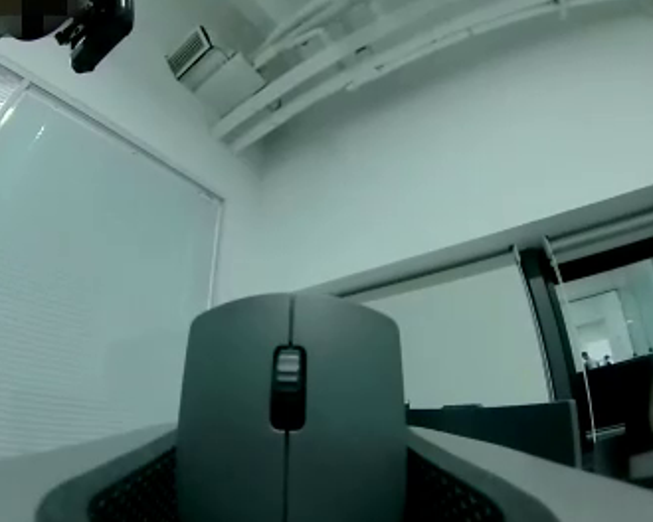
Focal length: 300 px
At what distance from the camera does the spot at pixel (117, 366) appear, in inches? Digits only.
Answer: 36.2
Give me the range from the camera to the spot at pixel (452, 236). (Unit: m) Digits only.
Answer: 1.159
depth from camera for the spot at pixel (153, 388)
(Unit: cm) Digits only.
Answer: 101.2
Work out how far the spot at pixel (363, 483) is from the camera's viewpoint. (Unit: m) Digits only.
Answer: 0.074
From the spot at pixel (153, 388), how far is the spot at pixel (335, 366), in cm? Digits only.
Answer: 124.9
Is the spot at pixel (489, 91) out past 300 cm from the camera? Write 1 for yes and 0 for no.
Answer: 0
